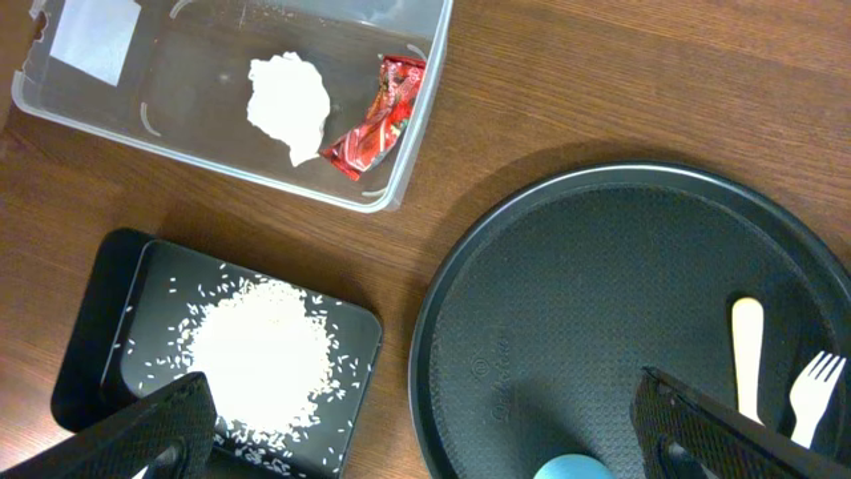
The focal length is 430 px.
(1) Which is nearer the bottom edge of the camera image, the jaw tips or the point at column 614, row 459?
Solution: The point at column 614, row 459 is nearer the bottom of the camera image than the jaw tips.
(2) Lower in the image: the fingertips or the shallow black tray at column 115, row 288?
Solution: The fingertips are lower in the image.
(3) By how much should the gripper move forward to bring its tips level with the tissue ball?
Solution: 33.2 centimetres more.
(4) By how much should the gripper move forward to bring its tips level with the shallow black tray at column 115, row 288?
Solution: 27.4 centimetres more.
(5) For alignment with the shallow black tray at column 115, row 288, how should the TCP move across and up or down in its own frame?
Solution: To center the shallow black tray at column 115, row 288 on the tool axis, the gripper moves 29.8 centimetres to the left and 14.7 centimetres down.
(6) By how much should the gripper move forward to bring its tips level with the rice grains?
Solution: 24.3 centimetres more.
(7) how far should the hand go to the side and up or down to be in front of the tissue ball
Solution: Adjust 12.5 centimetres to the left and 1.3 centimetres up.
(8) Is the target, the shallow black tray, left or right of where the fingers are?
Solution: left
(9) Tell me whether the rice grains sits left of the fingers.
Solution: yes
